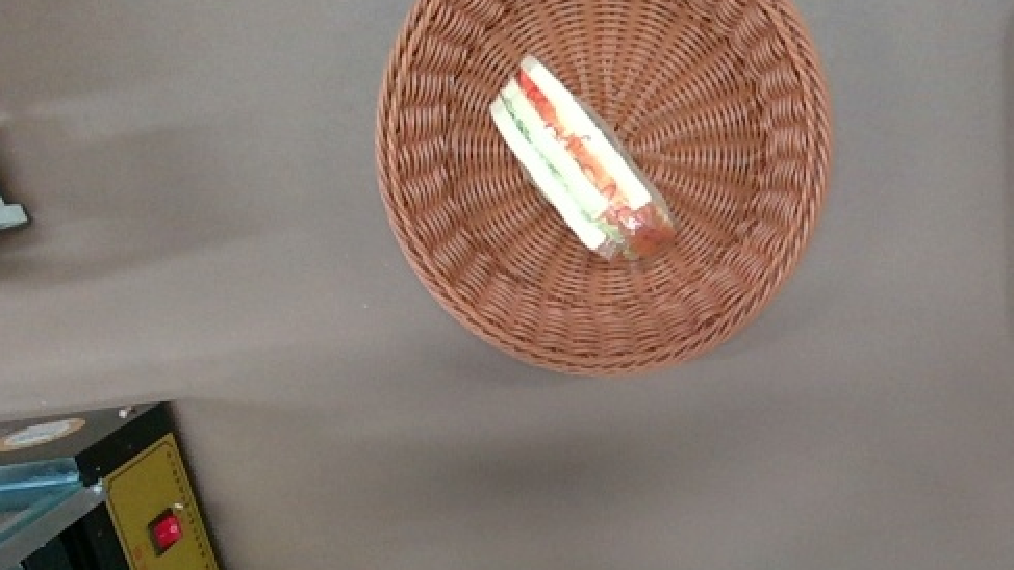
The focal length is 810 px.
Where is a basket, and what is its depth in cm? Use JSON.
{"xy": [652, 13], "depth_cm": 52.7}
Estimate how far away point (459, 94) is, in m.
0.544
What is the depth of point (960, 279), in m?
0.600
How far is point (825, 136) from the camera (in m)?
0.510
